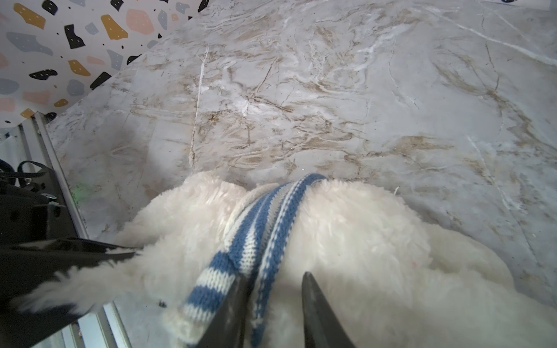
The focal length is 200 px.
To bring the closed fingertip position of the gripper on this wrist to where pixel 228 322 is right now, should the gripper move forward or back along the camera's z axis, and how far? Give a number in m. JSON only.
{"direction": "back", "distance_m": 0.029}

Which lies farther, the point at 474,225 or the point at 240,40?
the point at 240,40

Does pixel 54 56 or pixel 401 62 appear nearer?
pixel 401 62

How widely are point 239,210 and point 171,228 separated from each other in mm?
53

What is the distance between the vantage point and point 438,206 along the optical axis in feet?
0.695

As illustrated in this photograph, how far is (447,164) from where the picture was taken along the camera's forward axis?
23.0cm

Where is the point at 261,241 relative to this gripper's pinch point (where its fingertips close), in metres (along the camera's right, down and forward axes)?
(-0.005, -0.018, 0.004)

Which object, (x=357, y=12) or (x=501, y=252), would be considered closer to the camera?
(x=501, y=252)

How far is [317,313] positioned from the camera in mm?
68

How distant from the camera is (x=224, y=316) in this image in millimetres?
68

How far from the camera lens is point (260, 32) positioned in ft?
1.415

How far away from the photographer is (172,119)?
1.173ft

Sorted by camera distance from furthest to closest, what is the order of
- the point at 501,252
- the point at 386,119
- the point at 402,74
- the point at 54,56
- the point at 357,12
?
the point at 54,56 → the point at 357,12 → the point at 402,74 → the point at 386,119 → the point at 501,252

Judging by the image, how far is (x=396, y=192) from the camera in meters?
0.226

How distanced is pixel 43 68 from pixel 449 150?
0.774 meters

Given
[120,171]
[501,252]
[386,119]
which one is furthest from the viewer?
[120,171]

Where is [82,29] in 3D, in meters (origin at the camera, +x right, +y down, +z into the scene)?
(-0.436, -0.303, 0.447)

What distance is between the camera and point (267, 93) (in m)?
0.340

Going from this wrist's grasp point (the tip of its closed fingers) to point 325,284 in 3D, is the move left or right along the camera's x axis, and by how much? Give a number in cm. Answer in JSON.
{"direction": "right", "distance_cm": 2.6}

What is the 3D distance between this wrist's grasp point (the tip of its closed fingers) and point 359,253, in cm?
4.8

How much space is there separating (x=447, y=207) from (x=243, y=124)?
28.1cm

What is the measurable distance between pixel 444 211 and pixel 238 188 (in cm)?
21.8

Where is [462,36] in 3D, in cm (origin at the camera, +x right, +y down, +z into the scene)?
(30.3, -20.4, 31.5)

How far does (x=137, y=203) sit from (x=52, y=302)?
219 millimetres

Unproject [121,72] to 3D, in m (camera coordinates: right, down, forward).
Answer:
(-0.366, -0.222, 0.469)

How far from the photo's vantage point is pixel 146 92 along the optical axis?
413mm

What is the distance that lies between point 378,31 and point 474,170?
28.0 cm
